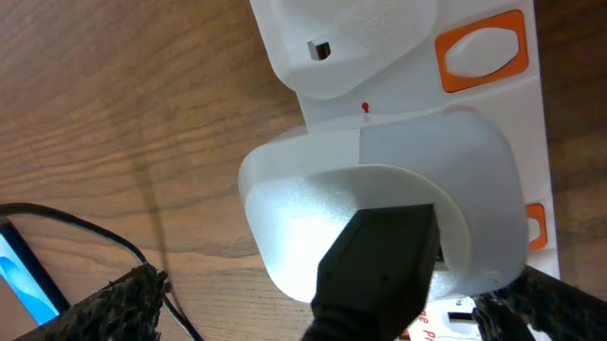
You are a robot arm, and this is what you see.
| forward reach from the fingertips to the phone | 6 in |
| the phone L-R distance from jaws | left: 10 in |
